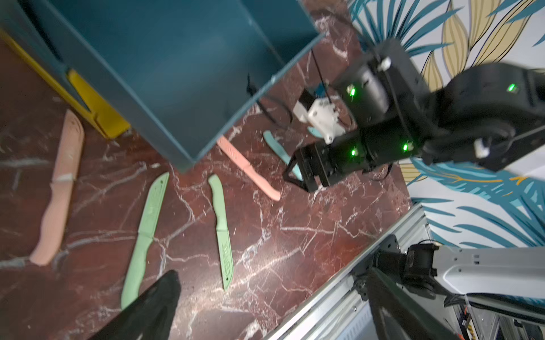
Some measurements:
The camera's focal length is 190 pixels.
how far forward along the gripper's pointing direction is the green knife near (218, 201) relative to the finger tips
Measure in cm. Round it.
20

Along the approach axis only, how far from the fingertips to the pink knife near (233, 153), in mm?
258

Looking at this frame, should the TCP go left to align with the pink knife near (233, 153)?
yep

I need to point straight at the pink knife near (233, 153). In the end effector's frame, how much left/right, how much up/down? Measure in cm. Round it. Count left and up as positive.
(7, -4)

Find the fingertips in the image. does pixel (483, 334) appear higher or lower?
lower

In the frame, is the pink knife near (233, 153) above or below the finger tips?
above

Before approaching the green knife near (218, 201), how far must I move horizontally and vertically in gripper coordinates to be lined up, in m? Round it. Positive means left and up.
(0.09, -0.10)

